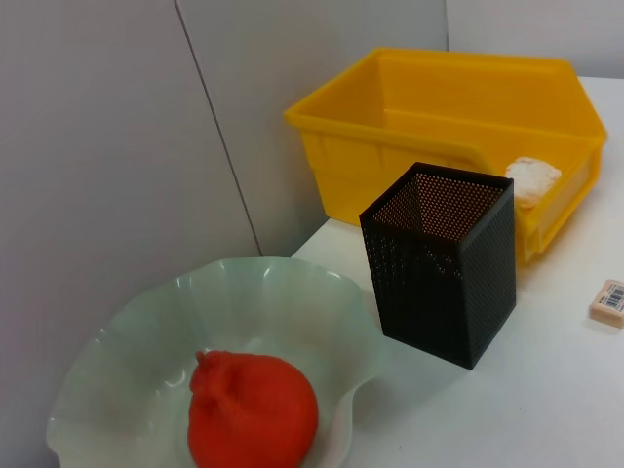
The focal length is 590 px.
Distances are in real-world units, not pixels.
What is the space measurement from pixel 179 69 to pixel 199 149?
6.4cm

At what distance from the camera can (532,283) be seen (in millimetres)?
451

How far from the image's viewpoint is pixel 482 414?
14.57 inches

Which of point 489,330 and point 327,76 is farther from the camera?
point 327,76

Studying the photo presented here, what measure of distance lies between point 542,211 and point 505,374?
11.8 cm

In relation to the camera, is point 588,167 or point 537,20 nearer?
point 588,167

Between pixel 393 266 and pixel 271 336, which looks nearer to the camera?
pixel 393 266

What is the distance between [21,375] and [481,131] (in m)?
0.42

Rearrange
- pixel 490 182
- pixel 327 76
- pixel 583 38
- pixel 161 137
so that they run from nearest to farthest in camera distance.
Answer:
pixel 490 182, pixel 161 137, pixel 327 76, pixel 583 38

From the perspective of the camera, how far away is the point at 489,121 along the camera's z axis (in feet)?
1.74

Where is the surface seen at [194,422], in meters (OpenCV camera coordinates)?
(-0.067, 0.113, 0.363)

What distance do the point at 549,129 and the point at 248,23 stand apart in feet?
0.87

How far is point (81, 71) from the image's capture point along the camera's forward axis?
38.4cm

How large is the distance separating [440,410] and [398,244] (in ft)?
0.36

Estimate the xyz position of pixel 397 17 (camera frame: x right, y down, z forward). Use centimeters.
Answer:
(10.4, -24.6, 67.1)

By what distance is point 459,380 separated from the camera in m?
0.39

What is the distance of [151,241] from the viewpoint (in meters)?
0.46

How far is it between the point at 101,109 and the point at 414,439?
0.29 meters

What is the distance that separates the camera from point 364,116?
0.58 m

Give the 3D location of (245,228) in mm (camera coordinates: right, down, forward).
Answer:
(-54, -7, 539)

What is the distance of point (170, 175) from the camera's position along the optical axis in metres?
0.46

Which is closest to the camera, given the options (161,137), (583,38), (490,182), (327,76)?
(490,182)

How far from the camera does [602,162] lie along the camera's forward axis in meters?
0.56
